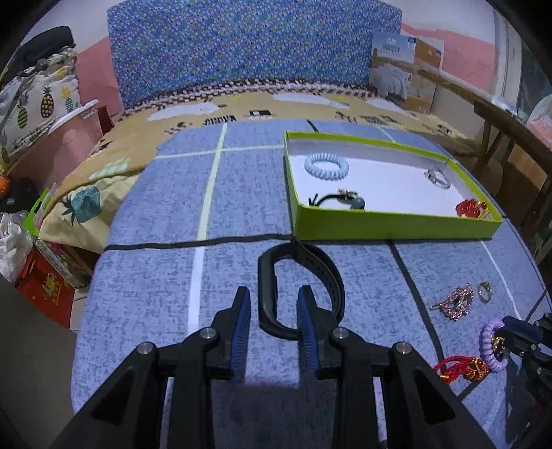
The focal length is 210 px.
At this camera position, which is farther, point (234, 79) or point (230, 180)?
point (234, 79)

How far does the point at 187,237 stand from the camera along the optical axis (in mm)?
165

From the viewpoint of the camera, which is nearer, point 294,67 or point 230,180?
point 230,180

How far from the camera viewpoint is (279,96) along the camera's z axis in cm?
81.8

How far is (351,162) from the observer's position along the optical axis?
0.252 meters

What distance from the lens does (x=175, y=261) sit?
0.148 meters

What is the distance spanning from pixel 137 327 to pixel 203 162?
207 millimetres

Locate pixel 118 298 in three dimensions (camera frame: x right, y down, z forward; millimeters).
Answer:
(-114, 45, 121)

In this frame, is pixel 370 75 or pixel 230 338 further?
pixel 370 75

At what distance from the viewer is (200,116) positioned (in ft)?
1.980

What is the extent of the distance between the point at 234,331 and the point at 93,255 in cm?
64.5

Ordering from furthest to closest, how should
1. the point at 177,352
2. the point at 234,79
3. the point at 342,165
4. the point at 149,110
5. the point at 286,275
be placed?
the point at 234,79 > the point at 149,110 > the point at 342,165 > the point at 286,275 > the point at 177,352

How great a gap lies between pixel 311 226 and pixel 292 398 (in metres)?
0.114

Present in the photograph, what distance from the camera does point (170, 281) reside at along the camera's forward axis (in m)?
0.136

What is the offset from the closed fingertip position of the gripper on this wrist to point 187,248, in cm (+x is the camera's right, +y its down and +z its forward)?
(-6.7, -2.6, 2.6)

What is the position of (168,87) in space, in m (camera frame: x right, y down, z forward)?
(-0.634, -0.910, 0.936)

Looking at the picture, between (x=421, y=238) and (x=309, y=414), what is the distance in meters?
0.170

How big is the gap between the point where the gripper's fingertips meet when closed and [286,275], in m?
0.019

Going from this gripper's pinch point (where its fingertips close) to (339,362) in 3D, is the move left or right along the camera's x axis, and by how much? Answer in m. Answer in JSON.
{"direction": "right", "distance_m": 0.024}

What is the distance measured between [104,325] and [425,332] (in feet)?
0.746

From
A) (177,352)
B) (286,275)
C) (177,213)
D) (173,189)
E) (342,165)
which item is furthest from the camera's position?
(342,165)

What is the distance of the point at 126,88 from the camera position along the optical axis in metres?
0.828

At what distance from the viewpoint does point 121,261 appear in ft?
0.469

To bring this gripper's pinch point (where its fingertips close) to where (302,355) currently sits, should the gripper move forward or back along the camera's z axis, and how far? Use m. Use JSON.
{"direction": "back", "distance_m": 0.022}

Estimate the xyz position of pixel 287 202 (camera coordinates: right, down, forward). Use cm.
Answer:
(1.3, -3.2, 19.6)

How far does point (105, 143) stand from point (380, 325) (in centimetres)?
88.3

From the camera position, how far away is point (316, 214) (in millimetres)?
143
